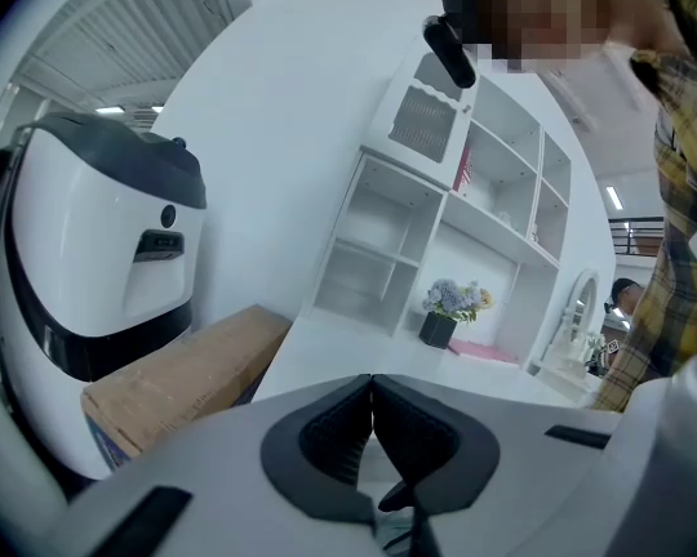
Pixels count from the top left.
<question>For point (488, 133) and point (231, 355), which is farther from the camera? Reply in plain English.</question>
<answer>Point (488, 133) lies farther out.</answer>
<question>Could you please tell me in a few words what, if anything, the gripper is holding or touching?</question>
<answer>Nothing that can be clearly seen.</answer>
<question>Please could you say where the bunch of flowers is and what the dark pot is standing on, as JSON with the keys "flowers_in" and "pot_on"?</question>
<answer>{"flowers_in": "dark pot", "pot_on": "white desk"}</answer>
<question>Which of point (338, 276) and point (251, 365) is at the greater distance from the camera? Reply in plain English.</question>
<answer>Point (338, 276), it's more distant.</answer>
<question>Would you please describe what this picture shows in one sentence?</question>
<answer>A wide-angle, tilted view from above a dark two-jawed gripper shows a white desk with shelves and a vase of flowers, a white and black machine and a cardboard box on the left, and a person in a yellow plaid shirt on the right.</answer>
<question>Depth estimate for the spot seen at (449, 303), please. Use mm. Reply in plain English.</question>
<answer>Approximately 544 millimetres.</answer>
